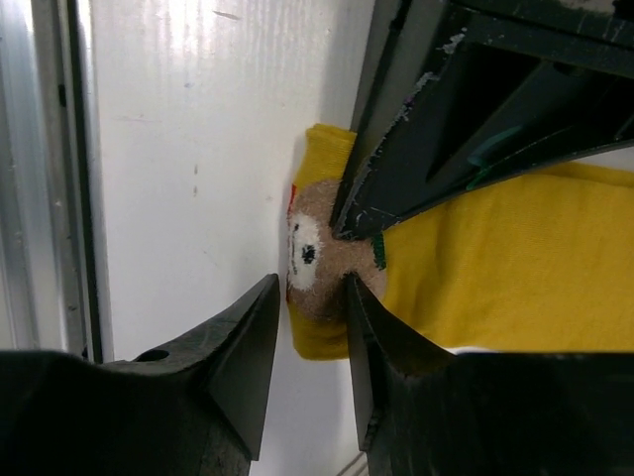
How far away does the spot at pixel (248, 44) sit from the point where this was shot? Answer in a sentence. The distance from the camera to the spot at pixel (248, 44) is 133 mm.
distance camera the spot at pixel (166, 174)
Answer in a sentence. The camera sees the spot at pixel (166, 174) at a depth of 142 mm.
How much distance separates the camera from the spot at pixel (591, 166)? Answer in a sentence. From the viewpoint of this photo, the spot at pixel (591, 166) is 160 mm away.
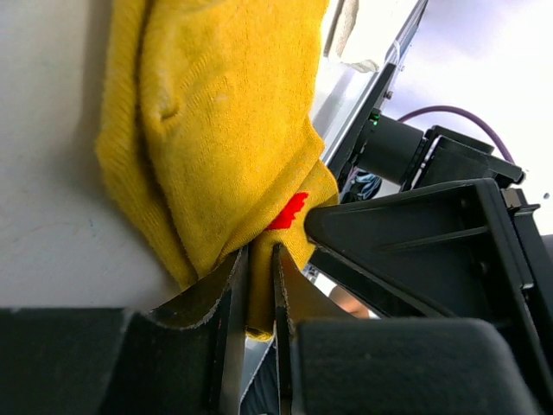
How far away does the spot at pixel (369, 250) sit from the point where this was shot? Answer in a sentence. The distance from the camera to the spot at pixel (369, 250) is 156 mm.
distance camera the spot at pixel (279, 224)
Answer in a sentence. The camera sees the spot at pixel (279, 224) at a depth of 147 mm.
How much distance separates the camera from the spot at pixel (104, 370)? Answer in a sentence. From the viewpoint of this photo, the spot at pixel (104, 370) is 31 mm away.
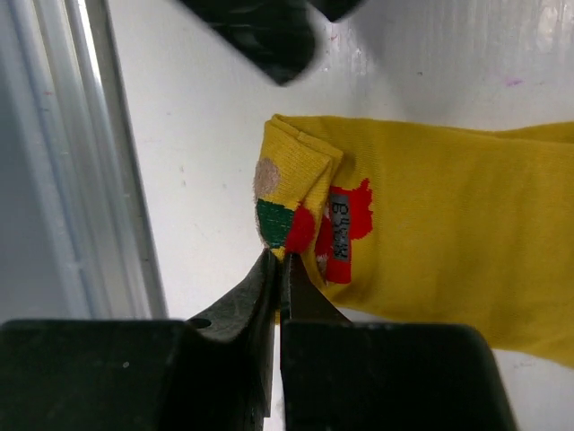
How far away does the spot at pixel (481, 162) sit from the point where this was shot? Answer in a sentence. The distance from the camera to the spot at pixel (481, 162) is 121 mm.
distance camera the spot at pixel (105, 181)
Answer in a sentence. The camera sees the spot at pixel (105, 181) at a depth of 220 mm.
How much distance separates the camera from the spot at pixel (329, 378)? Answer in a sentence. From the viewpoint of this photo, the spot at pixel (329, 378) is 31 mm away.
